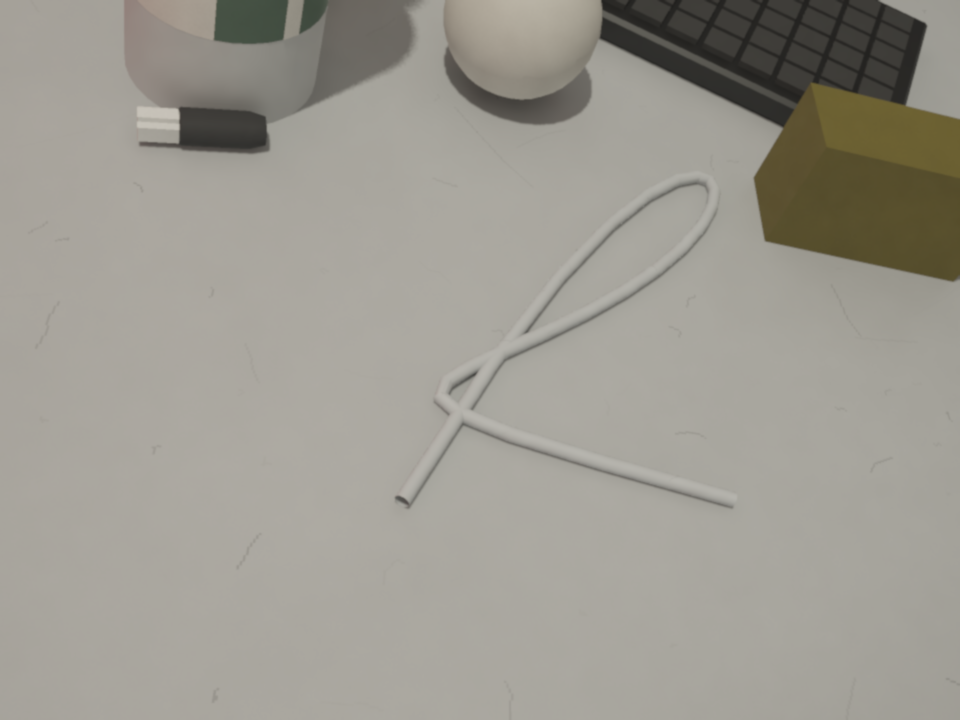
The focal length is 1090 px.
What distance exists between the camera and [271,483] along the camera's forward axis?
1.096 feet

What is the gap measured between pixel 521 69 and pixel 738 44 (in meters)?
0.137

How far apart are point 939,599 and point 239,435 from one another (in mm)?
241

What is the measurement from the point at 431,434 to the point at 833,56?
31.0cm

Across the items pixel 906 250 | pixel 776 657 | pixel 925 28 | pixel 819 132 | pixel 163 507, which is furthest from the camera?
pixel 925 28

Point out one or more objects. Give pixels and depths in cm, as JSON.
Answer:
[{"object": "block", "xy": [865, 183], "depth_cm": 43.5}]

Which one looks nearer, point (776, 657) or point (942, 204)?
point (776, 657)

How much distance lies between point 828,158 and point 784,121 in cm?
9.3

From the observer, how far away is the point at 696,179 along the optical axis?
1.544 feet

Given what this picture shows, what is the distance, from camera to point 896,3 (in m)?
0.618

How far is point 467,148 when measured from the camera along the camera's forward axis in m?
0.451

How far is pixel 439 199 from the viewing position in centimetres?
42.8

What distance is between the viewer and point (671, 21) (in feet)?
1.694

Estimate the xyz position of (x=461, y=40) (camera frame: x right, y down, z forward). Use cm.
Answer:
(-0.8, -13.0, 44.2)

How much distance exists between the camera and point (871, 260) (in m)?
0.469

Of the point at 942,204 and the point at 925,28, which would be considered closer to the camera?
the point at 942,204

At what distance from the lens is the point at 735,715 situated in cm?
32.6

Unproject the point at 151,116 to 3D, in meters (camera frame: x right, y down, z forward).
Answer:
(-0.121, -0.089, 0.400)
